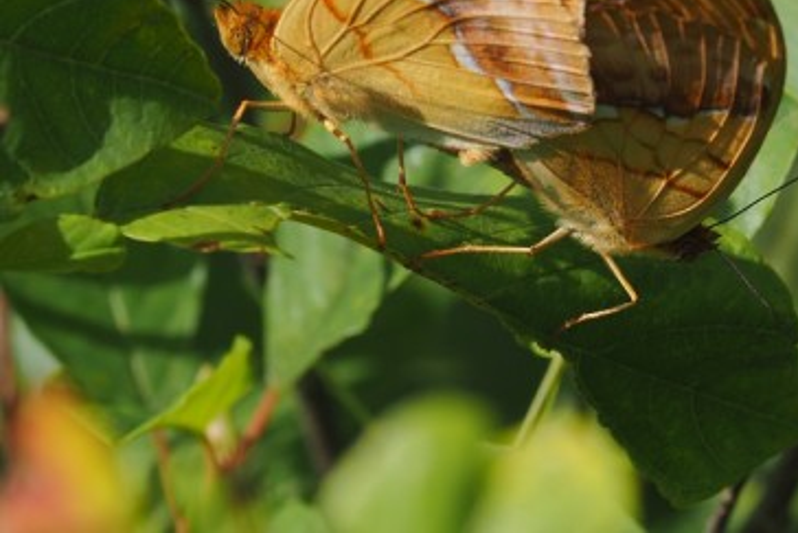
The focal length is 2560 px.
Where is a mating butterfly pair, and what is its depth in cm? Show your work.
Pixel: (531, 60)
Endpoints: (220, 7), (768, 126)
Size in the image = √((768 - 220)² + (126 - 7)²) = 561 px
Real size ≈ 5.4 cm
Depth = focal length × real size / size in the image = 2560 × 5.4 / 561 = 24.6 cm
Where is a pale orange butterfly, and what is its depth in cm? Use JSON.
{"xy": [439, 23], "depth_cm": 25.9}
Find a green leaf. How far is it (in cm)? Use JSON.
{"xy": [619, 358], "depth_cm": 22.0}
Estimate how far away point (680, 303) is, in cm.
22.5
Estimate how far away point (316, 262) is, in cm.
25.8
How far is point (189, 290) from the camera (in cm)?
27.2
